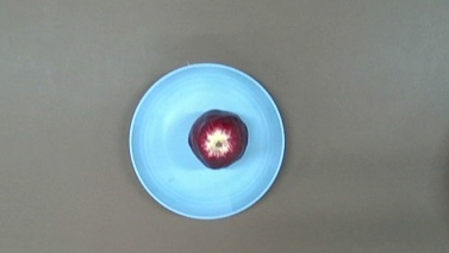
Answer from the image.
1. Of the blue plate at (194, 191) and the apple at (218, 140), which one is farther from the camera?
Between the apple at (218, 140) and the blue plate at (194, 191), the greater distance from the camera belongs to the blue plate.
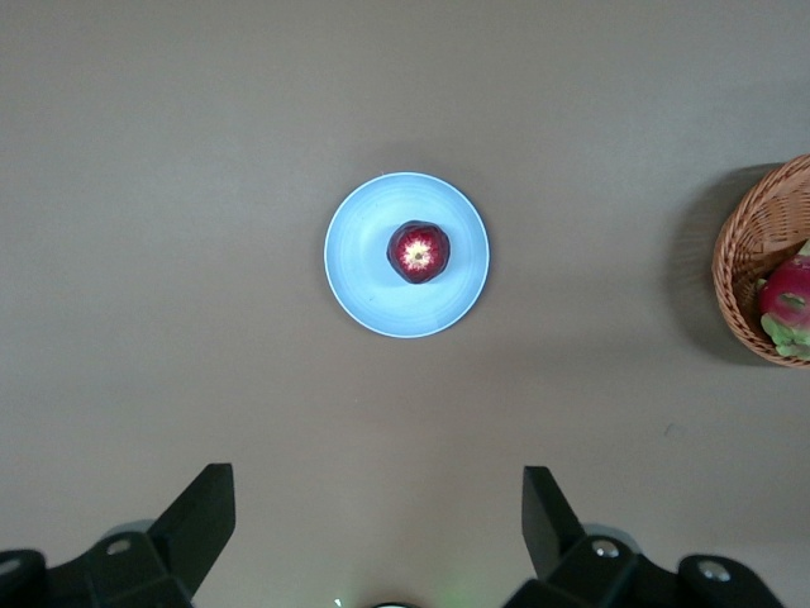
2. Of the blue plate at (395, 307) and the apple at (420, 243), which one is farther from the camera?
Between the apple at (420, 243) and the blue plate at (395, 307), the greater distance from the camera belongs to the blue plate.
